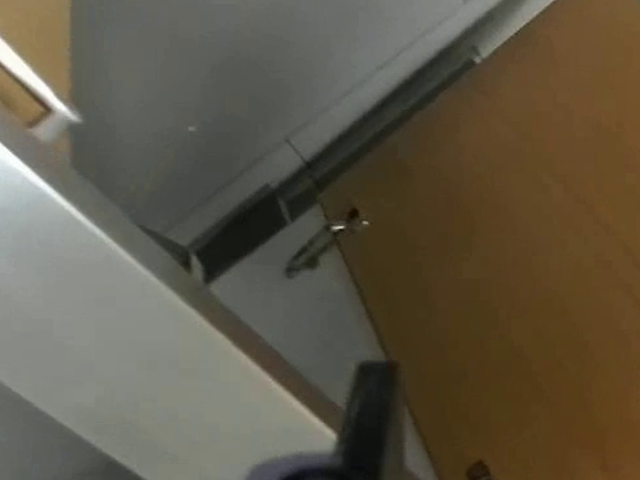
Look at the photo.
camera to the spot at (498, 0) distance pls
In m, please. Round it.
1.28
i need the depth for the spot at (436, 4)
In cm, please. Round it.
126
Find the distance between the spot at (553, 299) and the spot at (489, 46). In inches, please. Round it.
22
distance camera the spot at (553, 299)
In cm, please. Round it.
83
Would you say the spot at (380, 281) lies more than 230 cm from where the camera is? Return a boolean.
False
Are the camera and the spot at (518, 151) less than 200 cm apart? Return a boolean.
True
